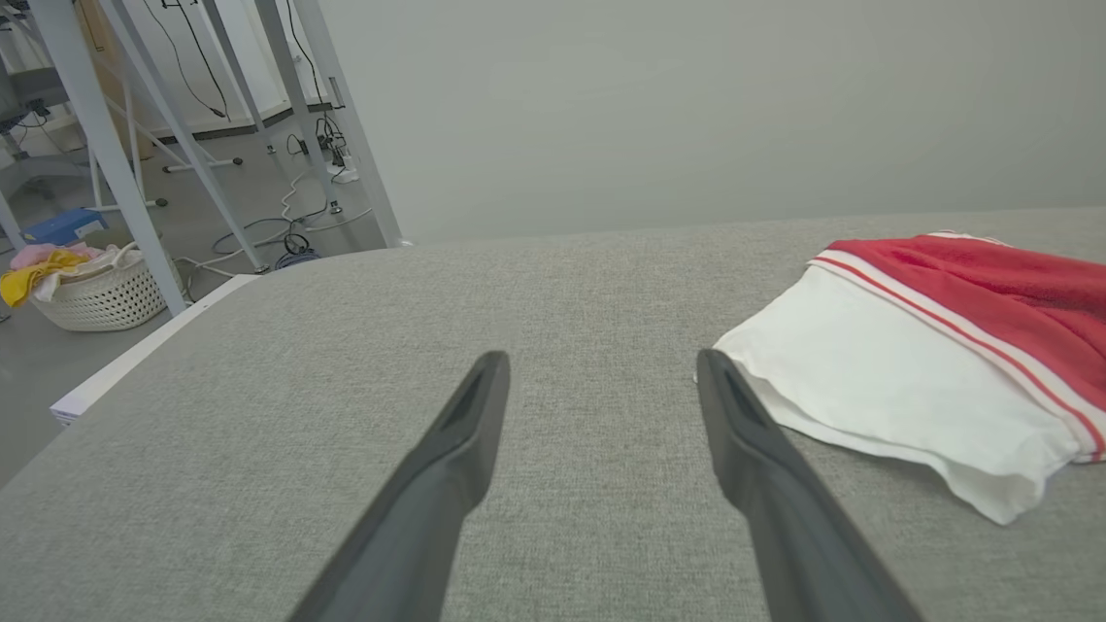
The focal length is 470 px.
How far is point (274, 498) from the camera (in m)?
0.195
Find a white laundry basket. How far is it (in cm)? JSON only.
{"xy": [97, 288], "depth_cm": 94.1}
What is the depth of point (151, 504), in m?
0.202
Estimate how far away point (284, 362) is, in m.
0.272
